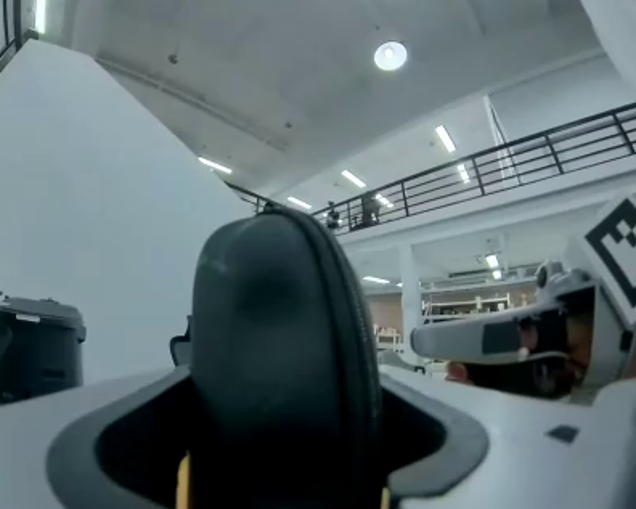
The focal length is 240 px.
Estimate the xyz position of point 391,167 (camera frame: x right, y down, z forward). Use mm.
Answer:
(2135, -2469, 6724)

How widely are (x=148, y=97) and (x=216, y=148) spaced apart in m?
2.236

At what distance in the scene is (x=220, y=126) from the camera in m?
5.160

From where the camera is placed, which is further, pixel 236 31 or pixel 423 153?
pixel 423 153

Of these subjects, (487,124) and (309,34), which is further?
(487,124)

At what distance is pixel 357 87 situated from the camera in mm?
4502

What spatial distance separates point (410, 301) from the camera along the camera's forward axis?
371.3cm

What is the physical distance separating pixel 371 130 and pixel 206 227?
3.984 meters

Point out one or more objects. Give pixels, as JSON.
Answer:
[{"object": "case", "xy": [283, 435]}]

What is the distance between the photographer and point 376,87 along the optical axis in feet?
14.236

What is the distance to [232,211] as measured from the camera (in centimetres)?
251.6

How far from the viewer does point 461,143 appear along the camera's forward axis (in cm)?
565.1

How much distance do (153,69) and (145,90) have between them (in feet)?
1.792

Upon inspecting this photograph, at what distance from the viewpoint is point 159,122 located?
1.936 meters

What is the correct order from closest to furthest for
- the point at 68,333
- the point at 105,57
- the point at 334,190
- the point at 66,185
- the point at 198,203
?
the point at 68,333, the point at 66,185, the point at 198,203, the point at 105,57, the point at 334,190

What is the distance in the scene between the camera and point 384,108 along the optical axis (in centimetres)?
437.6

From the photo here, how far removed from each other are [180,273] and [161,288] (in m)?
0.225

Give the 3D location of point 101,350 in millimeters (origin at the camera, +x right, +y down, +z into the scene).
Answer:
(-1655, 779, 1372)
